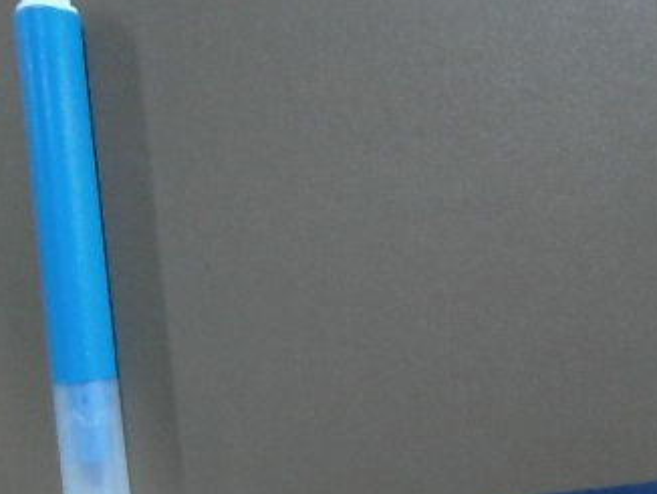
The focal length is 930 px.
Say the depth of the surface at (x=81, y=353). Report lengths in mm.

Estimated at 232 millimeters.

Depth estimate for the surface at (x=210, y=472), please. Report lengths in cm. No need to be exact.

Around 23 centimeters.

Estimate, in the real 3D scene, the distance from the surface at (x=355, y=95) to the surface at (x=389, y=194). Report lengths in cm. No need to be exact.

I'd say 3 centimeters.

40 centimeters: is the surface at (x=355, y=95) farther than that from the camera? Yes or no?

no

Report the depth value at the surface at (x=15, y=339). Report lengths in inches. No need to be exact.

It's roughly 10 inches from the lens.

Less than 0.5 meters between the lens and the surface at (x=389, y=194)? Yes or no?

yes

